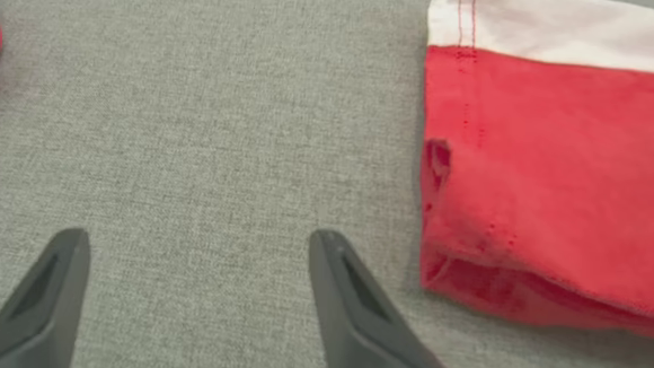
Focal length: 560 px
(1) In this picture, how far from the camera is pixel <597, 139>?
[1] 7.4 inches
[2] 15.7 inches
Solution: [1] 7.4 inches
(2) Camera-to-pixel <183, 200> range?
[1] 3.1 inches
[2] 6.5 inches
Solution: [2] 6.5 inches
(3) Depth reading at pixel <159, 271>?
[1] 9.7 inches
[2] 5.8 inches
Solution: [2] 5.8 inches
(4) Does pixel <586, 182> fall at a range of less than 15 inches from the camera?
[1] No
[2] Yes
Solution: [2] Yes
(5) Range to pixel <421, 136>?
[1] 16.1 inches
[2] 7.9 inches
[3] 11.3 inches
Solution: [2] 7.9 inches
